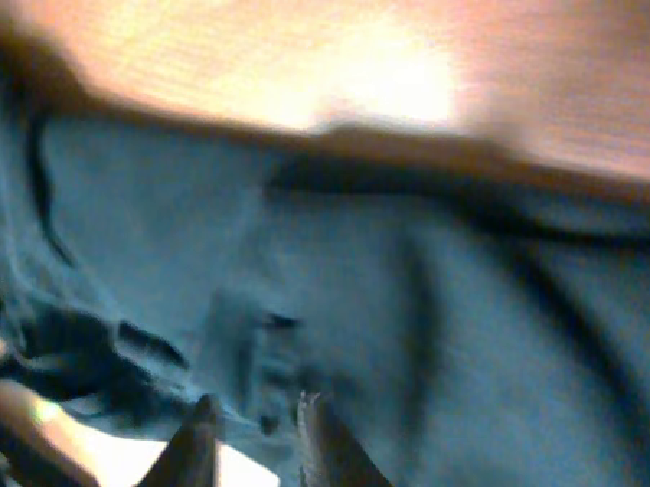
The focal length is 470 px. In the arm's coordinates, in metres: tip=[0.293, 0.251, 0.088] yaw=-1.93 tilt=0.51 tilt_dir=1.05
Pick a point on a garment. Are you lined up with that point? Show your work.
Garment: at (183, 265)
Where the gripper would land: (361, 302)
Error right in the picture ≈ -0.070 m
Error up in the picture ≈ -0.001 m
Picture right, in the arm's axes = (cos(yaw), sin(yaw)) = (cos(-1.93), sin(-1.93)) = (-0.352, -0.936)
Picture up, in the arm's axes = (-sin(yaw), cos(yaw)) = (0.936, -0.352)
Move = error right × picture right + error up × picture up = -0.070 × (-0.352, -0.936) + (-0.001) × (0.936, -0.352) = (0.024, 0.066) m
Goal = tip + move = (0.293, 0.251) + (0.024, 0.066) = (0.317, 0.317) m
Length of the move = √(0.024² + 0.066²) = 0.070 m
Lined up (within 0.02 m)? 0.070 ≥ 0.02, so no
